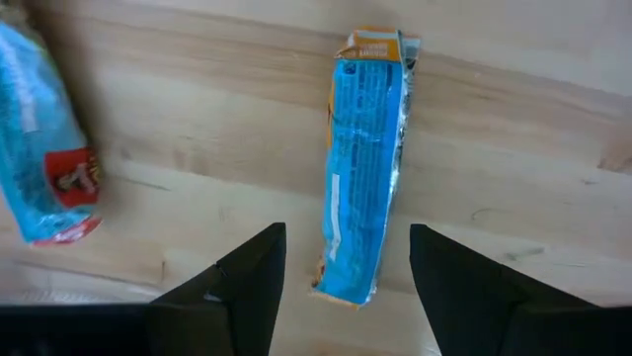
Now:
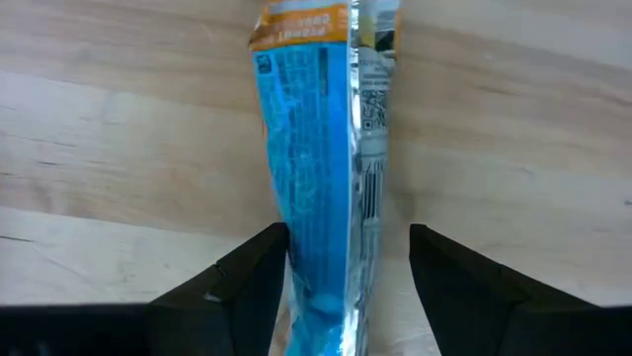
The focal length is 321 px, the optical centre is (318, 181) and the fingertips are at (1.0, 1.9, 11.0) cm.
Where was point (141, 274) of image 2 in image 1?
[232, 217]
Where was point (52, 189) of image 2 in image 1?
[187, 155]
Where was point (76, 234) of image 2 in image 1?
[197, 187]
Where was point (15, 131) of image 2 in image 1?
[170, 115]
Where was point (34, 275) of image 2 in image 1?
[165, 213]
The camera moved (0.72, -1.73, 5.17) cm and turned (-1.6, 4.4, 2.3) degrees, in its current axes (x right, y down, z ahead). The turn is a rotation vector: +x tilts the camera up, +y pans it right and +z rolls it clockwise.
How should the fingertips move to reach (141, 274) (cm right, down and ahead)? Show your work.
In image 1: (232, 217)
Lens distortion: small
Corrected for the turn = (232, 217) rotated by (1.6, -4.4, -2.3) degrees = (207, 213)
Shift in x = 207 - 141 = 66 px
Pixels from centre = 207 - 318 = -111 px
Depth = (focal length * move right - pixels from centre * move ahead) / shift = (321 * 0.72 - (-111) * 5.17) / 66 = (231.12 - (-573.87)) / 66 = 804.99 / 66 = 12.2 cm
Right of the camera = (x - centre x) * depth / focal length = (141 - 318) * 12.2 / 321 = -6.7 cm
Down from the camera = (y - centre y) * depth / focal length = (274 - 181) * 12.2 / 321 = 3.5 cm
From the fingertips = (right, down, depth) - fingertips = (-6.7, 3.5, 12.2) - (1.0, 1.9, 11.0) = (-7.7, 1.6, 1.2) cm
Would closing now pinch that exact spot? no
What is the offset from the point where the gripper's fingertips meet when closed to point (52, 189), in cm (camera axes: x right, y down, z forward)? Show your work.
In image 1: (187, 155)
Lens distortion: small
Corrected for the turn = (187, 155) rotated by (1.6, -4.4, -2.3) degrees = (156, 151)
Shift in x = 156 - 52 = 104 px
Pixels from centre = 156 - 318 = -162 px
Depth = (focal length * move right - pixels from centre * move ahead) / shift = (321 * 0.72 - (-162) * 5.17) / 104 = (231.12 - (-837.54)) / 104 = 1068.66 / 104 = 10.3 cm
Right of the camera ≈ -8.7 cm
Down from the camera ≈ 0.3 cm
From the fingertips = (right, down, depth) - fingertips = (-8.7, 0.3, 10.3) - (1.0, 1.9, 11.0) = (-9.7, -1.6, -0.7) cm
Would closing now pinch that exact spot? no
